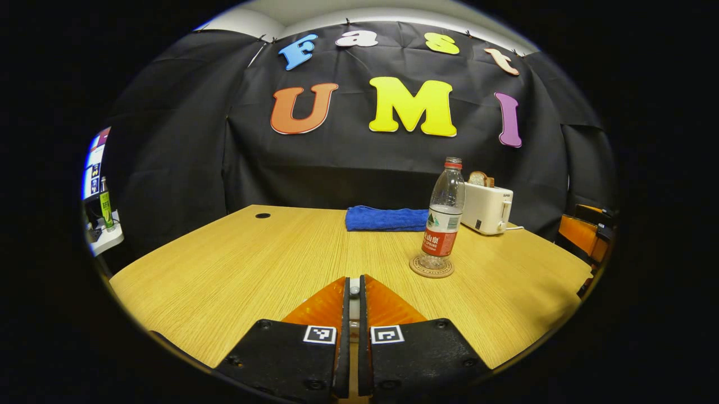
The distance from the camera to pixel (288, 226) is 44.3 centimetres.
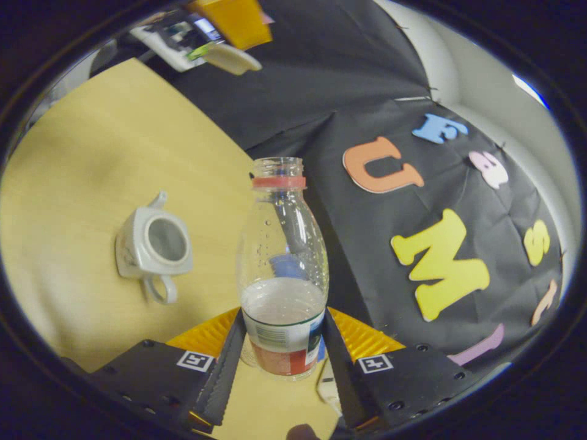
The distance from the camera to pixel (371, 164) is 68.2 centimetres.
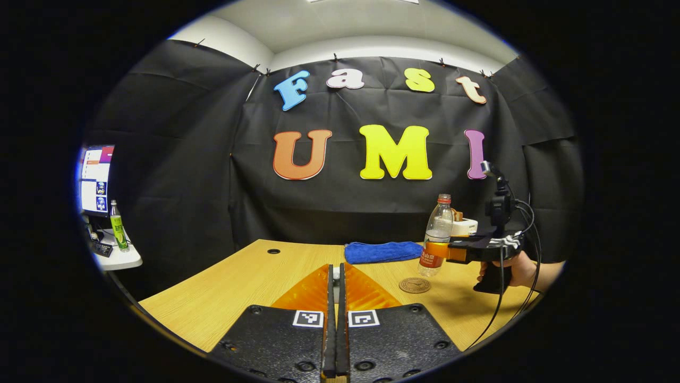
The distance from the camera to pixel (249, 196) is 74.6 centimetres.
